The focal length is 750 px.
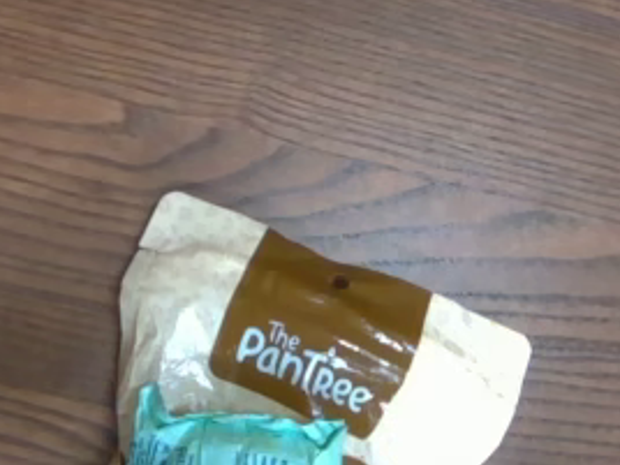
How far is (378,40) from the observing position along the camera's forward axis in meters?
0.327

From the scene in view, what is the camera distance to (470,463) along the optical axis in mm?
281

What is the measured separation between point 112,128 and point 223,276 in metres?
0.082

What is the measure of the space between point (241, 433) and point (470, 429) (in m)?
0.089

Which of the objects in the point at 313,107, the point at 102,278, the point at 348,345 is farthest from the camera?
the point at 313,107

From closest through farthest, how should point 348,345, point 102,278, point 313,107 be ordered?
point 348,345 < point 102,278 < point 313,107

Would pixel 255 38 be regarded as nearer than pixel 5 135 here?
No

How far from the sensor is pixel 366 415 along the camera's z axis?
0.882 ft

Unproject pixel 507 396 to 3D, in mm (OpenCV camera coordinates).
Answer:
(73, 62, 283)

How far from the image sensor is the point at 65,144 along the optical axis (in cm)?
30.3

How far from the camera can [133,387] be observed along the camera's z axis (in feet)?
0.877

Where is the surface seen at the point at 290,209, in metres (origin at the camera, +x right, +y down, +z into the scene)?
(-0.009, -0.009, 0.312)

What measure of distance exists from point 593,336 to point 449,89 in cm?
12.1

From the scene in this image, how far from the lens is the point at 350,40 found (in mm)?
326

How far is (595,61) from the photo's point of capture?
340mm

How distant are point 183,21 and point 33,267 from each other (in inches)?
4.69

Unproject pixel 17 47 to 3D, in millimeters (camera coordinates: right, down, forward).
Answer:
(-121, -76, 305)

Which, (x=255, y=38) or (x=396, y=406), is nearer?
(x=396, y=406)

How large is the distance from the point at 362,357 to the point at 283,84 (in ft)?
0.397

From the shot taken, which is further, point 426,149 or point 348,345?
point 426,149

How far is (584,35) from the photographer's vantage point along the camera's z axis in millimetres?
341

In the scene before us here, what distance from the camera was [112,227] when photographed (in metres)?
0.301

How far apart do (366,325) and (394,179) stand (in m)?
0.073
